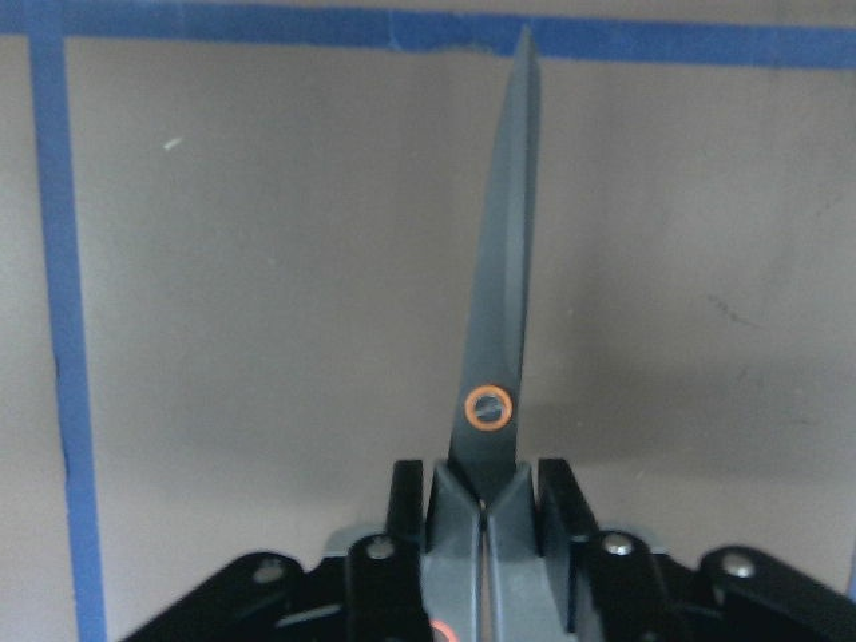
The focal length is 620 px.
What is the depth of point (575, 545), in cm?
12.1
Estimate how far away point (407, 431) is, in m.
0.196
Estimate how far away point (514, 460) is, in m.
0.137
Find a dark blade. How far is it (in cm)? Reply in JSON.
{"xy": [479, 454], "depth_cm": 13.8}
